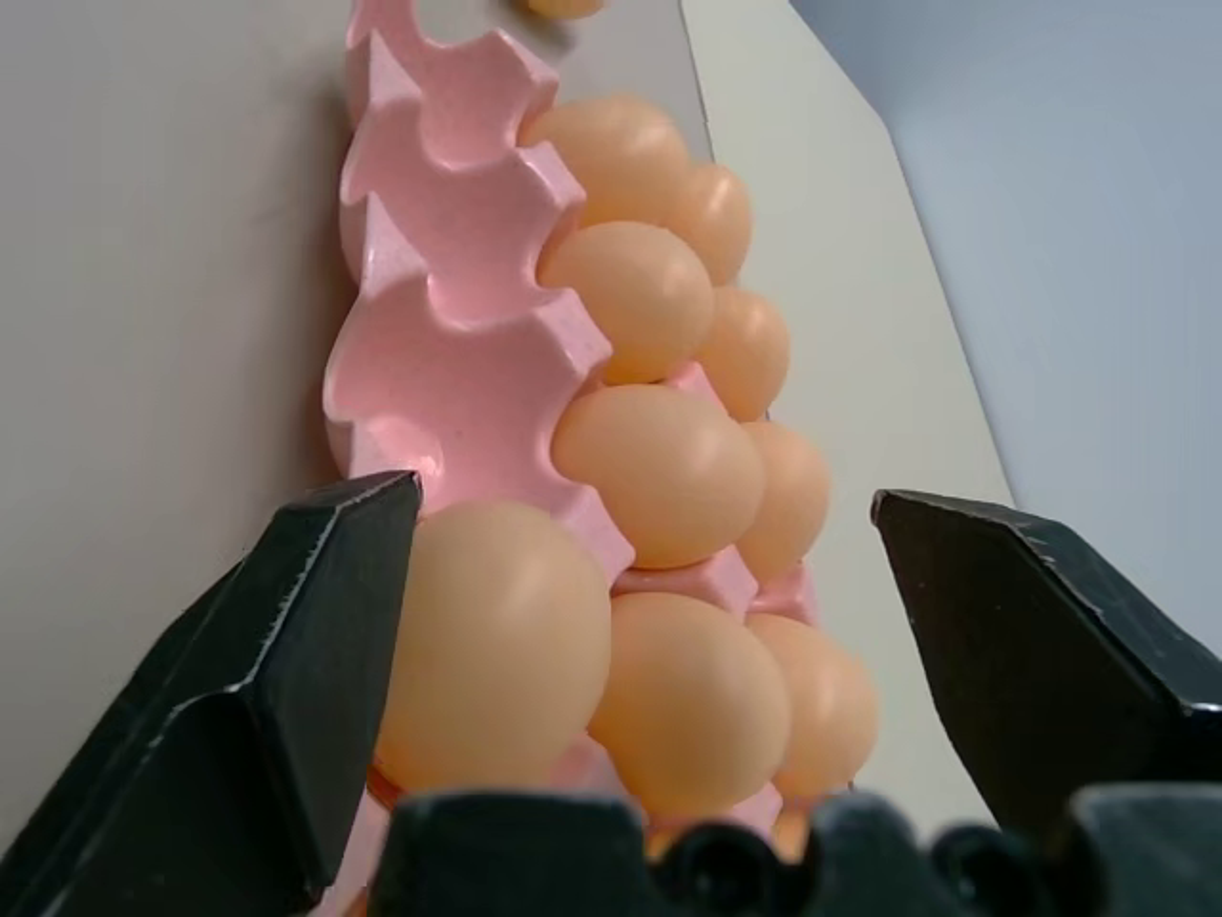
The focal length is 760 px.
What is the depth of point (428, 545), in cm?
10.3
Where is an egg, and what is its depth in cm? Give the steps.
Pixel: (673, 467)
Edge pixels: (601, 390), (728, 543)
Span in the image = √((728 − 601)² + (543 − 390)²) = 199 px
True span ≈ 3.9 cm
Depth = focal length × true span / span in the image = 760 × 3.9 / 199 = 14.9 cm
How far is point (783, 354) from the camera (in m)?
0.21
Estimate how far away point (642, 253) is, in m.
0.17
